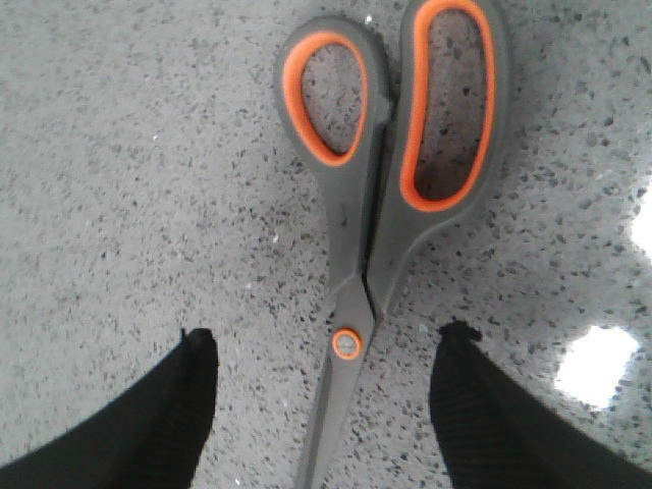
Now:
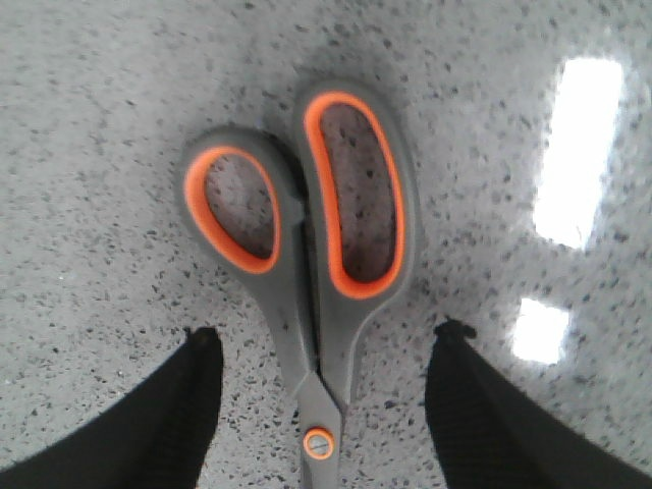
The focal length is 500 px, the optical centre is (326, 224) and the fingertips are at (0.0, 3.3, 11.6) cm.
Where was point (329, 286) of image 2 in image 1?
[396, 189]
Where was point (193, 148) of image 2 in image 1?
[300, 30]
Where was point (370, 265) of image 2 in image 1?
[441, 185]
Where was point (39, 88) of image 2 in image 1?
out of view
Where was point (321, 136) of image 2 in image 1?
[427, 38]
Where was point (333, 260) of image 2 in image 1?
[407, 162]
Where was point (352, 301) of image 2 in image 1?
[415, 211]
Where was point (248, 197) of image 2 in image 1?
[339, 93]
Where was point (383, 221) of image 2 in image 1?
[466, 143]
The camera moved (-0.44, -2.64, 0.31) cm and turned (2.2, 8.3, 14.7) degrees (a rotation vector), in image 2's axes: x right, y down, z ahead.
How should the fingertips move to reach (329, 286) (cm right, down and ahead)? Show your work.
Match in image 1: (396, 189)
Lens distortion: small
With the camera's turn undone = (396, 189) rotated by (-2.2, -8.3, -14.7) degrees = (315, 201)
Parallax in y = 201 - 286 = -85 px
Pixels from centre = 201 - 224 = -23 px
Depth = (focal length × move down - pixels from centre × move ahead) / parallax = (500 × (-2.64) - (-23) × 0.31) / (-85) = (-1320 - (-7.13)) / (-85) = -1312.87 / (-85) = 15.4 cm
Right of the camera = (x - centre x) × depth / focal length = (329 - 326) × 15.4 / 500 = 0.1 cm
Down from the camera = (y - centre y) × depth / focal length = (286 - 224) × 15.4 / 500 = 1.9 cm
Offset = (right, down, depth) - fingertips = (0.1, 1.9, 15.4) - (0.0, 3.3, 11.6) = (0.1, -1.4, 3.8) cm
Is that point where the fingertips would close? no
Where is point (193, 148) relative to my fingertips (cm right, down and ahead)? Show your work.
Match in image 1: (300, 30)
Lens distortion: small
With the camera's turn undone = (300, 30) rotated by (-2.2, -8.3, -14.7) degrees = (181, 69)
Parallax in y = 69 - 148 = -79 px
Pixels from centre = 69 - 224 = -155 px
Depth = (focal length × move down - pixels from centre × move ahead) / parallax = (500 × (-2.64) - (-155) × 0.31) / (-79) = (-1320 - (-48.05)) / (-79) = -1271.95 / (-79) = 16.1 cm
Right of the camera = (x - centre x) × depth / focal length = (193 - 326) × 16.1 / 500 = -4.3 cm
Down from the camera = (y - centre y) × depth / focal length = (148 - 224) × 16.1 / 500 = -2.4 cm
Offset = (right, down, depth) - fingertips = (-4.3, -2.4, 16.1) - (0.0, 3.3, 11.6) = (-4.3, -5.7, 4.5) cm
Is that point where the fingertips would close? no
